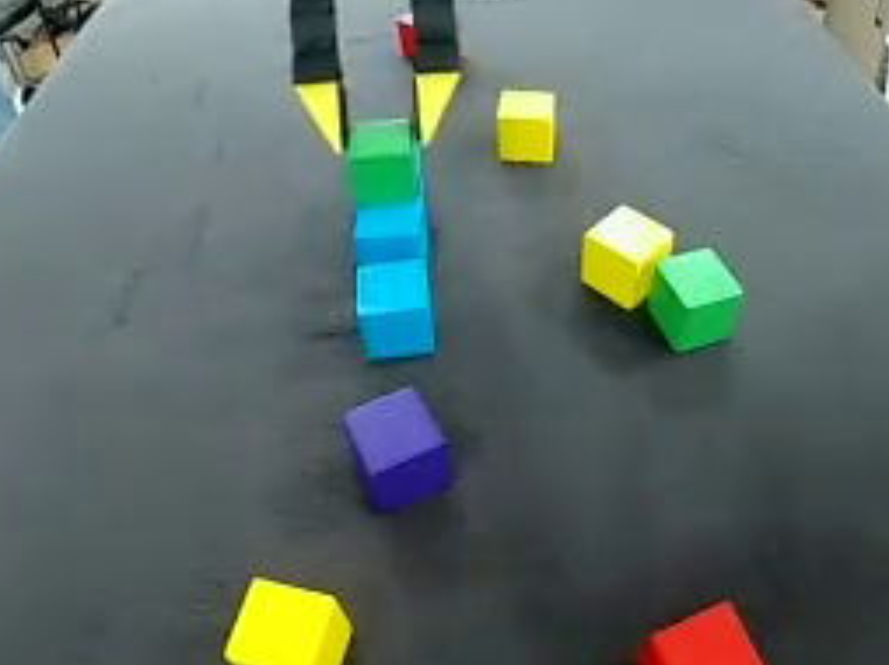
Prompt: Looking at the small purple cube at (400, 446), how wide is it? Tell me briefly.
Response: 3.3 cm or so.

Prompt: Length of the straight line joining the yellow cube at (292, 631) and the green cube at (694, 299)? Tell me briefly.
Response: roughly 20.6 cm

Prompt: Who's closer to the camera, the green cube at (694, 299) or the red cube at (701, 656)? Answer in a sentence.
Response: The red cube sits closer.

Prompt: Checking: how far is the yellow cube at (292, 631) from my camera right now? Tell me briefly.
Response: Estimated at 23.1 cm.

